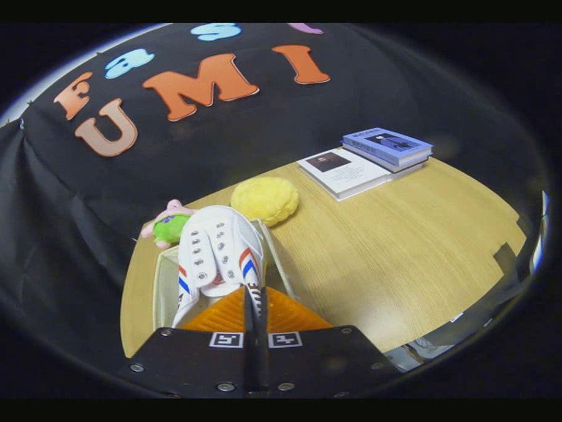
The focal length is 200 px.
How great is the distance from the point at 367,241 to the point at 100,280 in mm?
1136

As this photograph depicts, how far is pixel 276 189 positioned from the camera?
44.9 centimetres

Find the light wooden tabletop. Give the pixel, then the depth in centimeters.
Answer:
[398,266], 30.1 centimeters

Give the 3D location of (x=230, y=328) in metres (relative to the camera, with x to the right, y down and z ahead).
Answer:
(-0.023, 0.066, 0.081)

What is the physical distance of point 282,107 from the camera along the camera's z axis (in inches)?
27.54

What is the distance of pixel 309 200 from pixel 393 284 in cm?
32.7

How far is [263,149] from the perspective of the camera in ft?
2.608

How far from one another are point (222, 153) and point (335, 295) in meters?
0.716

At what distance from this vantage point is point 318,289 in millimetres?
321

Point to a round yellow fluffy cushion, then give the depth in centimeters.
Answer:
(265,200), 43.8 centimeters

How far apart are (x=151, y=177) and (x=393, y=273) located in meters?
0.932

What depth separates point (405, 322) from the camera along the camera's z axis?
8.47 inches

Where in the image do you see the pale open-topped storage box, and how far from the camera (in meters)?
[163,284], 0.249 meters

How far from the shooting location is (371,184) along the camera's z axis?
0.493m

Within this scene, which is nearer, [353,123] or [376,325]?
[376,325]

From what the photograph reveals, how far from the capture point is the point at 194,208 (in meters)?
0.729

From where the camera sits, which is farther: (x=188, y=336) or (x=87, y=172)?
(x=87, y=172)

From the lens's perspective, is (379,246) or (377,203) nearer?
(379,246)

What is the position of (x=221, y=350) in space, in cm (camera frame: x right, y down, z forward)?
(-2.1, 6.1, 5.6)

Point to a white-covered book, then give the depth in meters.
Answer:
(343, 171), 0.558 meters

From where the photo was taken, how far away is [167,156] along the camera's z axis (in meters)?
0.707
